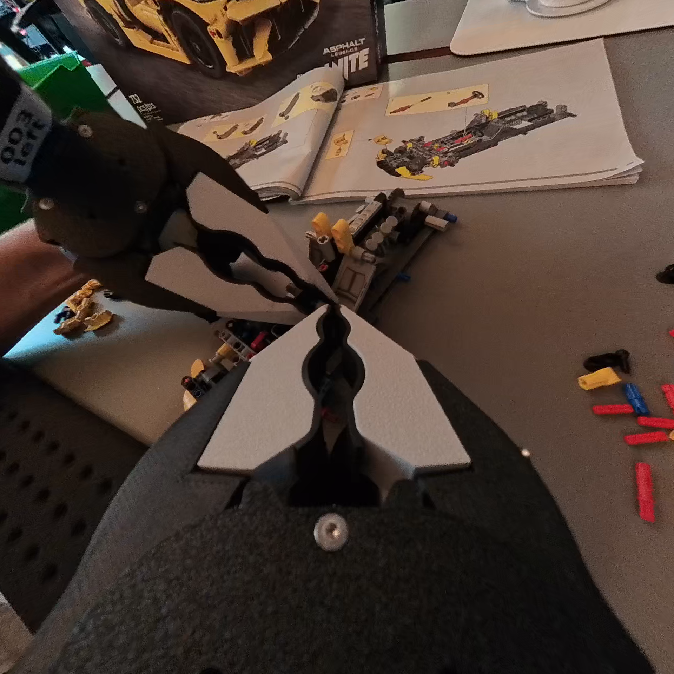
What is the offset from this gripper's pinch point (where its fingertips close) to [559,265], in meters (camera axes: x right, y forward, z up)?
(0.146, 0.032, 0.031)

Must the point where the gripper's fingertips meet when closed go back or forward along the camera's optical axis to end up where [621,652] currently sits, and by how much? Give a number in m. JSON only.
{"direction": "back", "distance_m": 0.112}

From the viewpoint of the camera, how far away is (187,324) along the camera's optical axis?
249mm

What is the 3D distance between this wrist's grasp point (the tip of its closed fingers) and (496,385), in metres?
0.103

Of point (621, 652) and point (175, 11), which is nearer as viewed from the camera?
point (621, 652)

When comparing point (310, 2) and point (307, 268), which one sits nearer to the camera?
point (307, 268)

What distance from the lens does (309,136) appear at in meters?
0.294

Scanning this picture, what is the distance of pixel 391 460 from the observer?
6.5cm

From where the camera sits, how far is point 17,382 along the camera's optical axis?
247mm

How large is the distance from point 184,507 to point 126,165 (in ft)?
0.543

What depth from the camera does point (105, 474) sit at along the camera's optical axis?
181mm

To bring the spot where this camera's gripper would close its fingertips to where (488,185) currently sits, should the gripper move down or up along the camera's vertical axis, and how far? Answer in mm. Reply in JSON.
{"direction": "up", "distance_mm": 106}

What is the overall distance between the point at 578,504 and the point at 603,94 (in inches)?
12.52

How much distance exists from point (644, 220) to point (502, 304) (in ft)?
0.345

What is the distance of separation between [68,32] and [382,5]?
1.450m

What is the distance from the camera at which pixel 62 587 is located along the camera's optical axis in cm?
15.5

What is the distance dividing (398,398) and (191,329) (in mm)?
220

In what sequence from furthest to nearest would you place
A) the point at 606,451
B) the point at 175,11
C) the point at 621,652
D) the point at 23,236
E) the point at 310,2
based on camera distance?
the point at 175,11
the point at 310,2
the point at 23,236
the point at 606,451
the point at 621,652

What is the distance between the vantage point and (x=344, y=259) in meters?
0.175

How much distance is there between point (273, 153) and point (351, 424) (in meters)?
0.338

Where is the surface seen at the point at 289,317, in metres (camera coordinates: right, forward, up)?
(-0.028, 0.165, 0.011)

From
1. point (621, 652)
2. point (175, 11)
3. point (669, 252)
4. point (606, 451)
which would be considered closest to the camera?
point (621, 652)

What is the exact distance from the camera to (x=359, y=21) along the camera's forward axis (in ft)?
0.982

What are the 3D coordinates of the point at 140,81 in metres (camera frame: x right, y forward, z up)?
(-0.278, 0.400, 0.362)

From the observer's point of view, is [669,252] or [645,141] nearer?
[669,252]

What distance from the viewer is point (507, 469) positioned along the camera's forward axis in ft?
0.207

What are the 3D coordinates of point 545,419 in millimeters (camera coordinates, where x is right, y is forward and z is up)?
(110, 149, -44)
